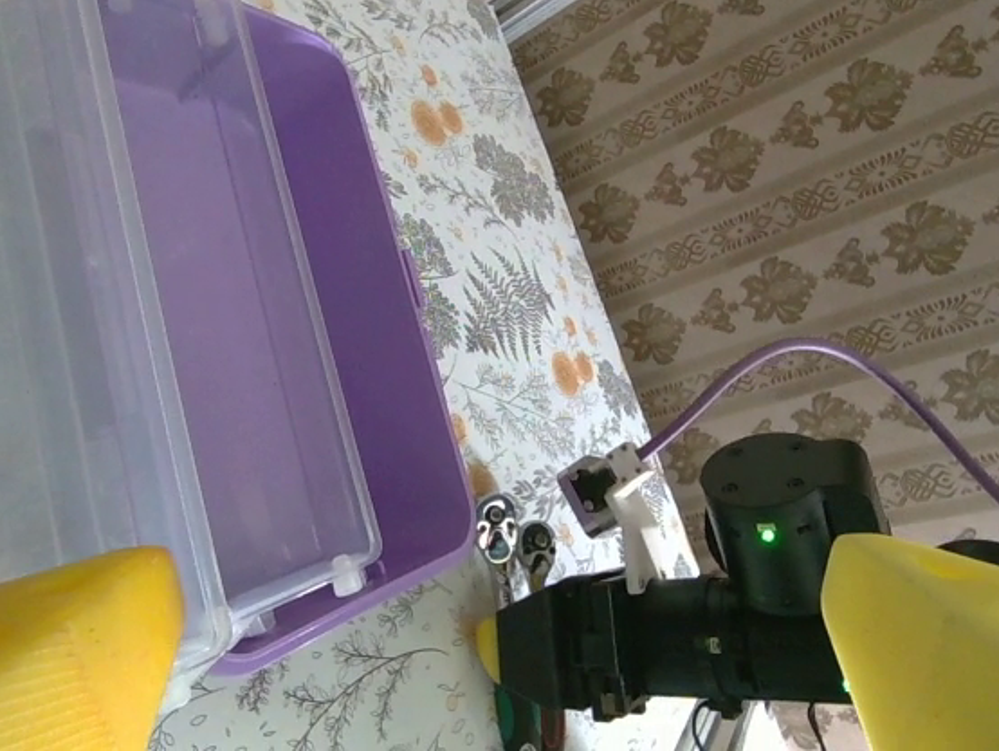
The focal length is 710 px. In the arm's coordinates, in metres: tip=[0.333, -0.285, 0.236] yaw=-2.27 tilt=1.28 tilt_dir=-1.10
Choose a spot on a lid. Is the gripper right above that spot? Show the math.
Lid: at (47, 445)
Spot straight below the gripper: left of the picture
Offset right in the picture ≈ 0.008 m
Offset up in the picture ≈ 0.088 m
Picture right, in the arm's axes = (cos(yaw), sin(yaw)) = (cos(-2.27), sin(-2.27)) = (-0.644, -0.765)
Picture up, in the arm's axes = (-sin(yaw), cos(yaw)) = (0.765, -0.644)
Move = offset right · picture right + offset up · picture up = 0.008 · (-0.644, -0.765) + 0.088 · (0.765, -0.644) = (0.062, -0.063) m
Target = tip + move = (0.333, -0.285) + (0.062, -0.063) = (0.395, -0.348) m
Length of the move = √(0.062² + (-0.063)²) = 0.088 m
Lined up (within 0.02 m)? 0.088 ≥ 0.02, so no
